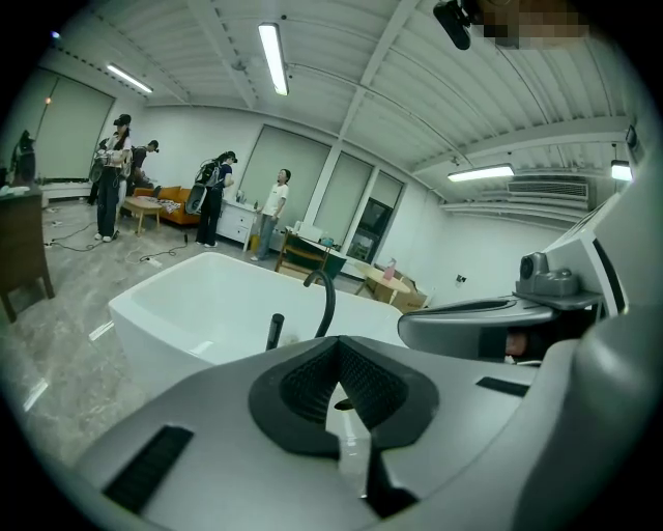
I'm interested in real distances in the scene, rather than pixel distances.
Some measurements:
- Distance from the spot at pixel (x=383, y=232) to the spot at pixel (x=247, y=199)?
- 3017mm.
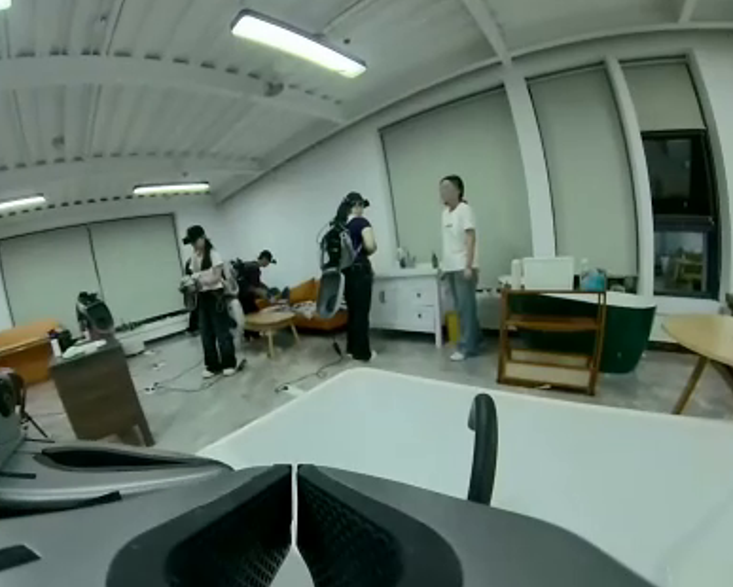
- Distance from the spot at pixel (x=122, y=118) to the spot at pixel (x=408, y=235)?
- 3310mm.
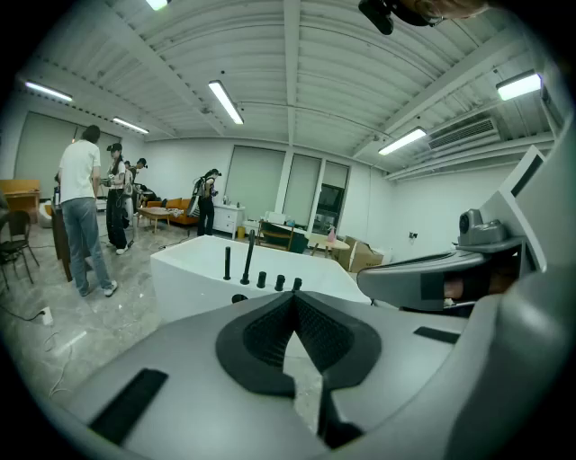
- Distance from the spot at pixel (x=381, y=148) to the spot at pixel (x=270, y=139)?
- 2566mm.
